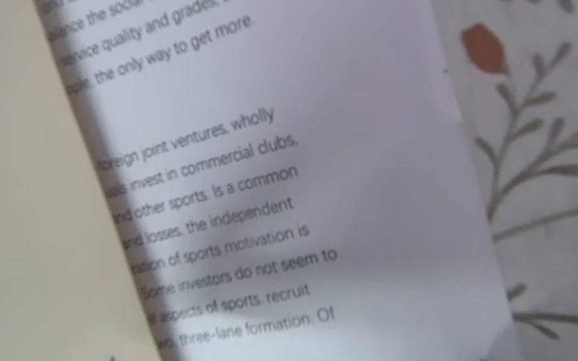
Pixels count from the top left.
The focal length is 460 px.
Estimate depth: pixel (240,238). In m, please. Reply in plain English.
0.110 meters, roughly.

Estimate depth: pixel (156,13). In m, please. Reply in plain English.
0.103 meters, roughly.

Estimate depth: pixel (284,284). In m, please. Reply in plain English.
0.110 meters, roughly.

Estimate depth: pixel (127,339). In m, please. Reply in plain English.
0.125 meters, roughly.

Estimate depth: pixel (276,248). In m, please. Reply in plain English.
0.108 meters, roughly.

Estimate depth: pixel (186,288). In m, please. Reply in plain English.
0.117 meters, roughly.

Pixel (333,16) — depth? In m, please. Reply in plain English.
0.093 meters.

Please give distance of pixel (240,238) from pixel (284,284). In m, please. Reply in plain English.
0.014 meters

